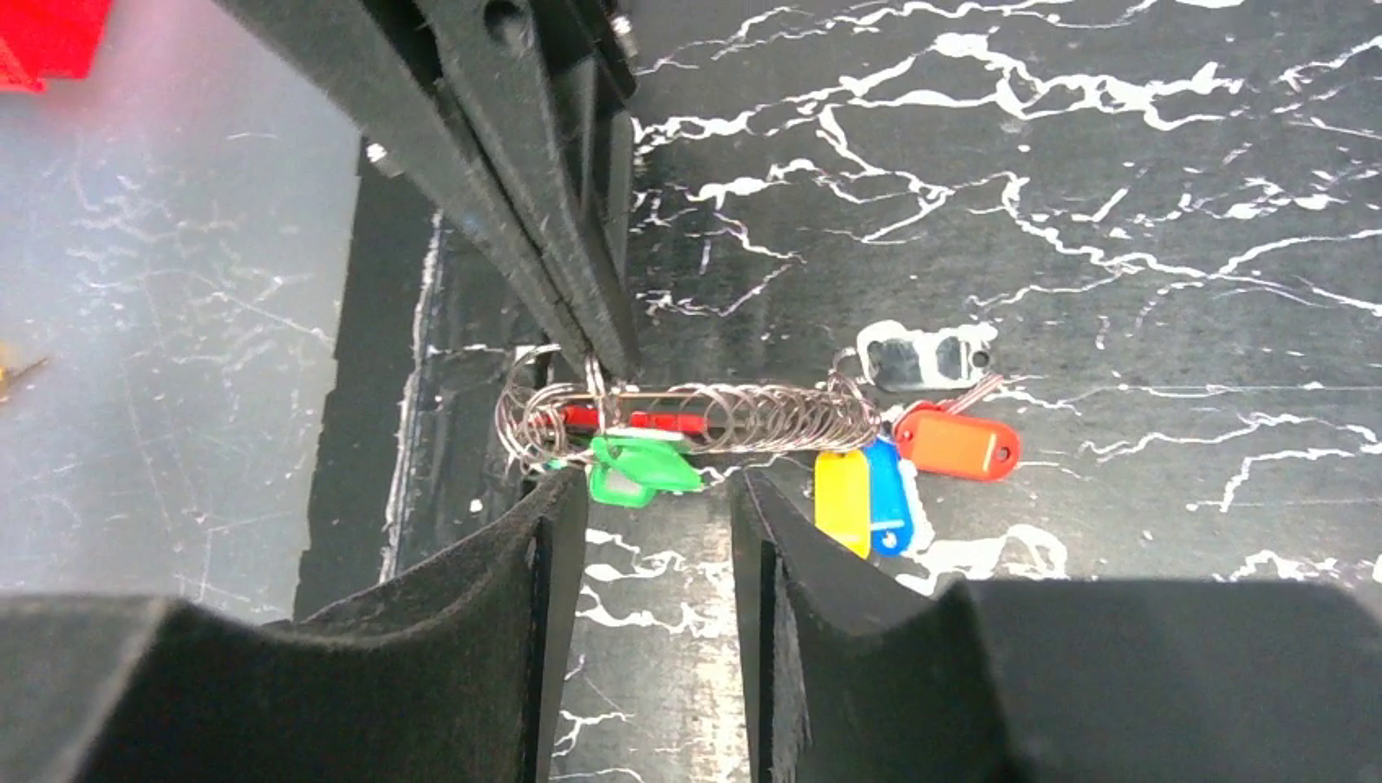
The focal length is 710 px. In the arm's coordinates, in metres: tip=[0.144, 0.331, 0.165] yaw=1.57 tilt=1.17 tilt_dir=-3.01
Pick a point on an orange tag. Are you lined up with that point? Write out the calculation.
Orange tag: pixel (962, 447)
Where the gripper would land if lowered straight down: (773, 536)
Offset right in the picture ≈ 0.073 m
Offset up in the picture ≈ 0.027 m
Picture right, in the arm's axes = (cos(yaw), sin(yaw)) = (cos(1.57), sin(1.57)) = (0.001, 1.000)
Picture up, in the arm's axes = (-sin(yaw), cos(yaw)) = (-1.000, 0.001)
Move = offset right × picture right + offset up × picture up = 0.073 × (0.001, 1.000) + 0.027 × (-1.000, 0.001) = (-0.027, 0.073) m
New position = tip + move = (0.144, 0.331) + (-0.027, 0.073) = (0.117, 0.404) m
Distance to move = √((-0.027)² + 0.073²) = 0.078 m
Lined up (within 0.02 m)? 0.078 ≥ 0.02, so no
